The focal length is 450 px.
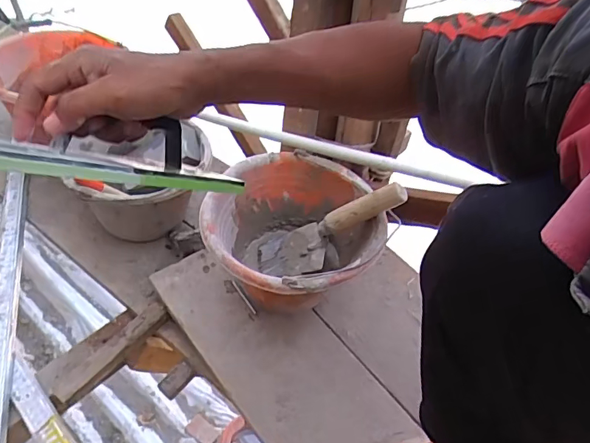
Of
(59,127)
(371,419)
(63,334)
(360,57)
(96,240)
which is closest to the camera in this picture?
(59,127)

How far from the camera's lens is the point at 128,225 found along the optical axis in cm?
87.3

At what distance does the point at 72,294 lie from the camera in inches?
96.72

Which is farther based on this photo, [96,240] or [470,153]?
[96,240]

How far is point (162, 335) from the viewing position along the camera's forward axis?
0.762 m

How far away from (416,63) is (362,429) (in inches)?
18.99

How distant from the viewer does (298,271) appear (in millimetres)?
725

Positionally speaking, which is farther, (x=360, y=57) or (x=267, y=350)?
(x=267, y=350)

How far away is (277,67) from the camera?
0.408m

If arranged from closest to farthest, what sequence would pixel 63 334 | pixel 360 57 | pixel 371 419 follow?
pixel 360 57, pixel 371 419, pixel 63 334

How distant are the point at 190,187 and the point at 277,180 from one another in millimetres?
320

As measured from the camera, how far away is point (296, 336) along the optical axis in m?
0.700

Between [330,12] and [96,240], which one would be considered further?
[96,240]

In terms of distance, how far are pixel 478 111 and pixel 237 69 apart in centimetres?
20.4

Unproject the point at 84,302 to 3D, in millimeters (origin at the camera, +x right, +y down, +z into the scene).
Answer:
(-1173, 452, 2511)

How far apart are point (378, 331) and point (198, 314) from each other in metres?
0.287

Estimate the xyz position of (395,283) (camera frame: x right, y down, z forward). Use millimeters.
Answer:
(171, 107, 772)

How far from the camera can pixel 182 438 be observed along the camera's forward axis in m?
2.182

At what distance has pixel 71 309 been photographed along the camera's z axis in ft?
7.914

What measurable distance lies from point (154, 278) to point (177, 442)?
1.748 metres

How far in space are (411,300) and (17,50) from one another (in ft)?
2.976

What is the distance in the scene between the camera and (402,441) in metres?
0.610

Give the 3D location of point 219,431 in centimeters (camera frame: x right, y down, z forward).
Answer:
(-37.5, 104.5, 225.0)
